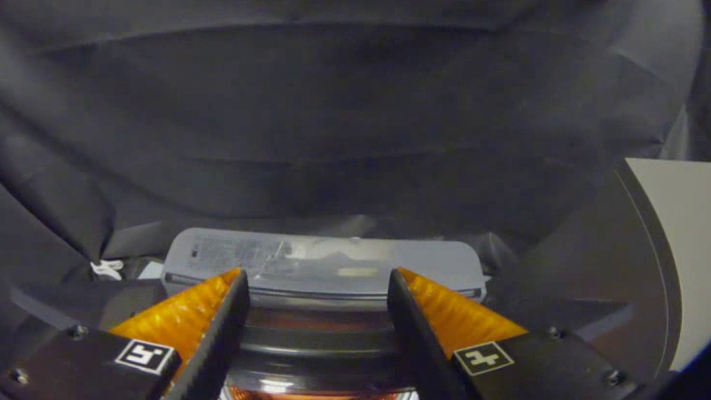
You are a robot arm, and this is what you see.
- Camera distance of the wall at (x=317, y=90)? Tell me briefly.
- Roughly 46.8 cm.
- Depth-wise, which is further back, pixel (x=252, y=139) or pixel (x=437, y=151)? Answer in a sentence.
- The more distant is pixel (x=437, y=151).
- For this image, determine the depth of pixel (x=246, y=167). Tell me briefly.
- Maybe 63.7 cm.
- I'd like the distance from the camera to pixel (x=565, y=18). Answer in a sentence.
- It's 35.8 cm away.
